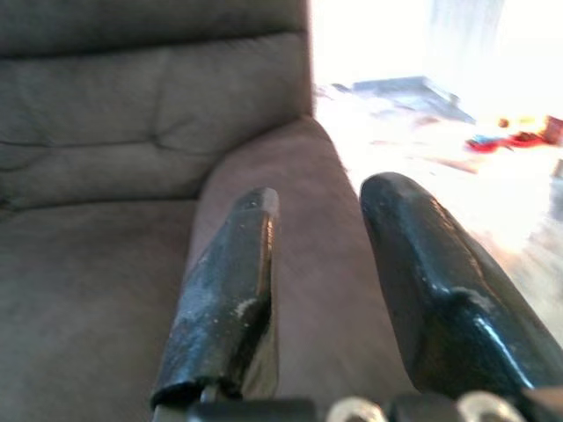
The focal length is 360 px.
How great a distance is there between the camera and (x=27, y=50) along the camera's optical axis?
0.754m

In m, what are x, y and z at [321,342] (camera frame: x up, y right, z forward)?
(-0.124, 0.035, 0.311)

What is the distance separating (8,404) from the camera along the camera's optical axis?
40.8 cm

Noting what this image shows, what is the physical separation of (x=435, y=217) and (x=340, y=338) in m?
0.271

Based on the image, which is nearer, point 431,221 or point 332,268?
point 431,221

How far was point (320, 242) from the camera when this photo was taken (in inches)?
16.31

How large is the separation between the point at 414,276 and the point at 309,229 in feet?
1.217

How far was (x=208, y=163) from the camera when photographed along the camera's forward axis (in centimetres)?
74.8

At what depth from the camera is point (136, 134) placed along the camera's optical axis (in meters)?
0.756

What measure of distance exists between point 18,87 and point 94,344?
0.627m

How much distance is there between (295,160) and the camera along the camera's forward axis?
0.598 meters

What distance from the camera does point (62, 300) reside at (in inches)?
20.05

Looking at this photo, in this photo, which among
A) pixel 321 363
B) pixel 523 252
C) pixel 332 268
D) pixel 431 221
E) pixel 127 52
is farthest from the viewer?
pixel 523 252

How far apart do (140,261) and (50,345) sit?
0.536 feet

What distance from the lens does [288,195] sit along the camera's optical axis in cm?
50.4

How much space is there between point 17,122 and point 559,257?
61.51 inches

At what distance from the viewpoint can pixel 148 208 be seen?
75.2 centimetres

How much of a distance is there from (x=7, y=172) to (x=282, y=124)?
636 mm

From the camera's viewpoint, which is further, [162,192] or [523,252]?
[523,252]

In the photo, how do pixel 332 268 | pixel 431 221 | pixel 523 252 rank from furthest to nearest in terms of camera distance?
pixel 523 252, pixel 332 268, pixel 431 221

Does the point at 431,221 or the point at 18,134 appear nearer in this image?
the point at 431,221

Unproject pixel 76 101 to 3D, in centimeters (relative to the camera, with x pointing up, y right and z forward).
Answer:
(21.6, -44.0, 75.5)

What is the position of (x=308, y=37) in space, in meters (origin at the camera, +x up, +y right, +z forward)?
(0.351, 0.057, 0.750)
